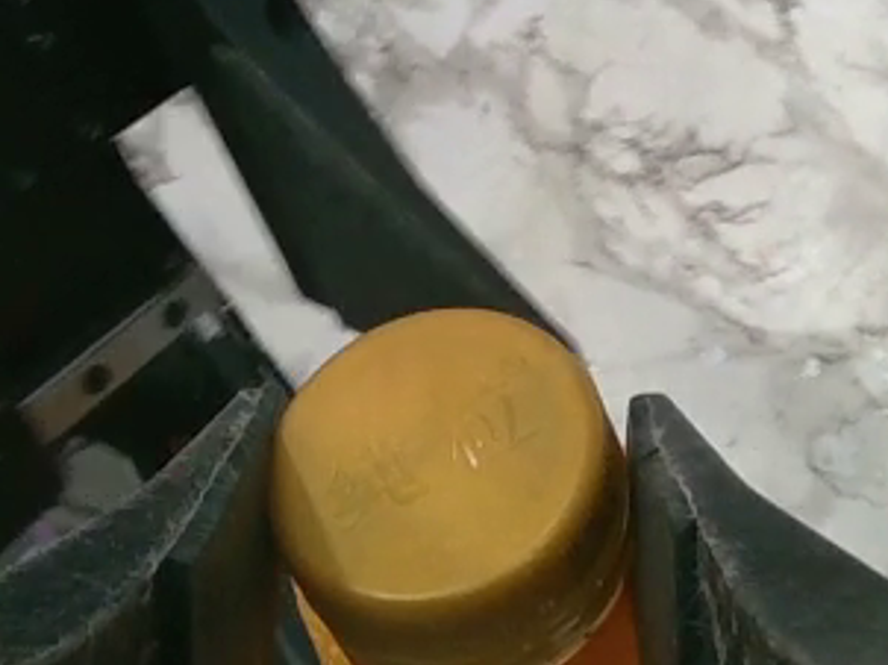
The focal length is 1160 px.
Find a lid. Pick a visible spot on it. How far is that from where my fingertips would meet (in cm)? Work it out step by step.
Where the fingertips would meet: pixel (472, 419), depth ≈ 14.9 cm
Lid: pixel (445, 457), depth ≈ 12.6 cm
Ahead = object depth − fingertip depth = 12.6 − 14.9 = -2.3 cm
Right of the fingertips ≈ -0.2 cm
Down from the fingertips ≈ 0.1 cm
Total distance = √(ahead² + right² + down²) = √((-2.3)² + (-0.2)² + 0.1²) = 2.3 cm
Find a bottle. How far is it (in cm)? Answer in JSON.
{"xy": [454, 525], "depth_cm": 12.1}
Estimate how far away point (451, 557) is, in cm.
11.9
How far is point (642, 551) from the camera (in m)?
0.128
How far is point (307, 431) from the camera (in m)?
0.131
